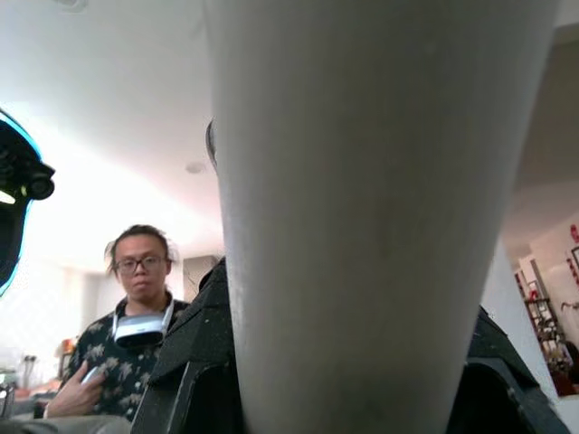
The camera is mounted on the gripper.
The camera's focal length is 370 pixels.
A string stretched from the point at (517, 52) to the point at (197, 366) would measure 6 cm.
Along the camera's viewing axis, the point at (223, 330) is 6 cm out.
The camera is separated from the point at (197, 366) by 6 cm.
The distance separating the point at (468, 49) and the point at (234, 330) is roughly 5 cm.
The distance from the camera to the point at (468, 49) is 4 cm.
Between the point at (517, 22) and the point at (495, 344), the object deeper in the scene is the point at (495, 344).
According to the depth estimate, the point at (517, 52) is 4 cm from the camera.
